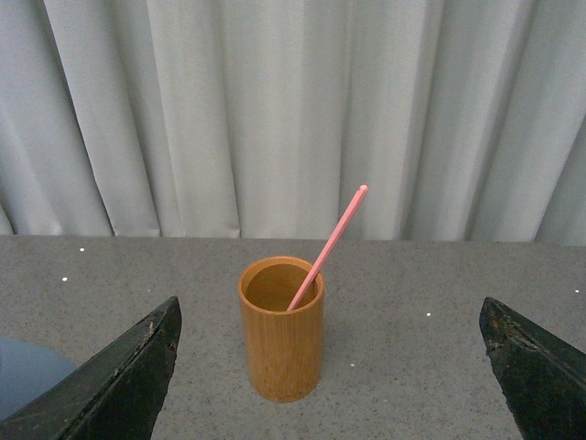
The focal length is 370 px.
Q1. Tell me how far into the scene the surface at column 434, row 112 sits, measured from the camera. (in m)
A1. 0.586 m

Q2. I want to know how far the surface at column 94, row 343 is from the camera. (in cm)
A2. 44.3 cm

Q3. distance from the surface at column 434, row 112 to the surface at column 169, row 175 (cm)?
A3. 44.3 cm

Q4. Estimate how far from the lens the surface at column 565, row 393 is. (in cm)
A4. 7.2 cm

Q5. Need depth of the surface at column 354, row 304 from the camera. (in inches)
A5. 19.7 in

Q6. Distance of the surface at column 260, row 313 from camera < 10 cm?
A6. no

